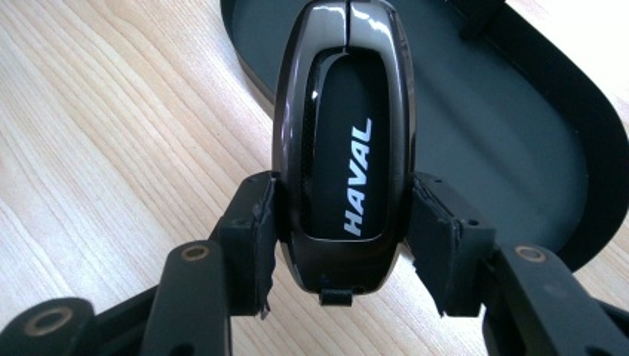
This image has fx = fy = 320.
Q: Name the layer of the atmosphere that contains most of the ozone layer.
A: The stratosphere
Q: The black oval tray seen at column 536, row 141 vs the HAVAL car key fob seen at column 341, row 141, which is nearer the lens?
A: The HAVAL car key fob is in front.
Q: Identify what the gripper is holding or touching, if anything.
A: The gripper is holding a dark, glossy key fob with HAVAL written on it.
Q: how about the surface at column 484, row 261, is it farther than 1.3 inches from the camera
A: yes
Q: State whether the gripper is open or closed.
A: The gripper is partly open, with its jaws held apart by something between them.
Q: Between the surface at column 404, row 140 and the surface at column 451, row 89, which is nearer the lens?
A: The surface at column 404, row 140 is closer to the camera.
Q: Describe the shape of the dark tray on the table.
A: The tray has an elongated shape with rounded ends.
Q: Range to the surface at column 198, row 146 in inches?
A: Close to 8.6 inches.
